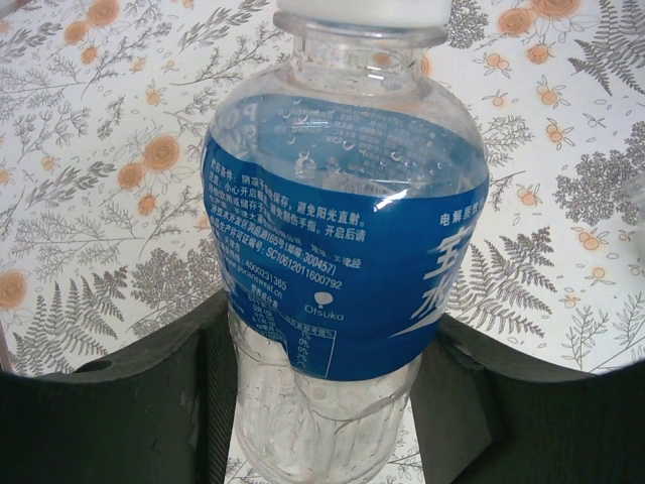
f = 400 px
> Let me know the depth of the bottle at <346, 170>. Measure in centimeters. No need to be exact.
7 cm
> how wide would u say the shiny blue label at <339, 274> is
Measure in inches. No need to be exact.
2 in
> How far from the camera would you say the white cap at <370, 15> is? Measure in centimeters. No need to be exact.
8 cm
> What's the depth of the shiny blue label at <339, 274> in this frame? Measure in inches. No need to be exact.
3 in
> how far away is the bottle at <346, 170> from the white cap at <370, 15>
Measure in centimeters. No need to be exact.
3 cm
